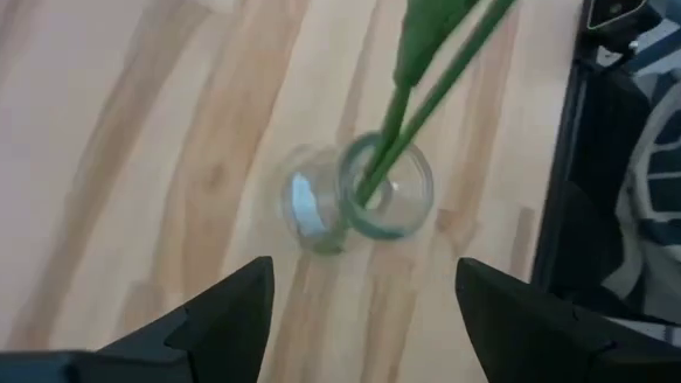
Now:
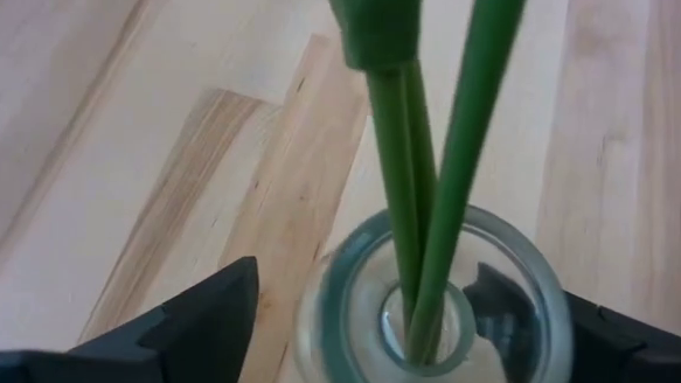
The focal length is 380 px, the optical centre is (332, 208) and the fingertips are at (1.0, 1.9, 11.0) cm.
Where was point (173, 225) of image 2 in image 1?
[138, 113]
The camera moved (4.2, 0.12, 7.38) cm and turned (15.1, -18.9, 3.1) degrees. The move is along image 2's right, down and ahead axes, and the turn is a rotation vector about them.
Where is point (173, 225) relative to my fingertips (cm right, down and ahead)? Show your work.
In image 1: (138, 113)
Lens distortion: small
With the camera's turn undone = (138, 113) rotated by (-15.1, 18.9, -3.1) degrees = (279, 226)
Shift in x = 279 − 173 = 106 px
Pixels from centre = 279 − 332 = -53 px
Depth = (focal length × move right − pixels from centre × move ahead) / shift = (380 × 4.2 − (-53) × 7.38) / 106 = (1596 − (-391.14)) / 106 = 1987.14 / 106 = 18.7 cm
Right of the camera = (x − centre x) × depth / focal length = (173 − 332) × 18.7 / 380 = -7.8 cm
Down from the camera = (y − centre y) × depth / focal length = (225 − 208) × 18.7 / 380 = 0.8 cm
From the fingertips = (right, down, depth) − fingertips = (-7.8, 0.8, 18.7) − (1.0, 1.9, 11.0) = (-8.8, -1.1, 7.7) cm
Would closing now pinch that exact spot? no
